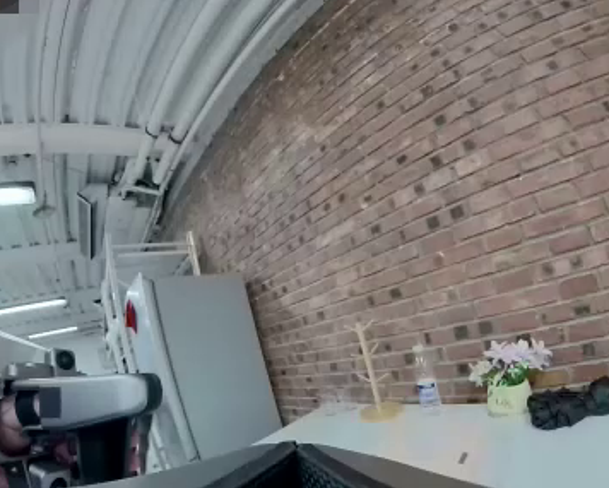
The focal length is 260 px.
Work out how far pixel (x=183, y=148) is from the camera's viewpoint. ~169.1 centimetres
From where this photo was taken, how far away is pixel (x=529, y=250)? ~59.3 centimetres
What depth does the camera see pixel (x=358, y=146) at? ~99.8 centimetres
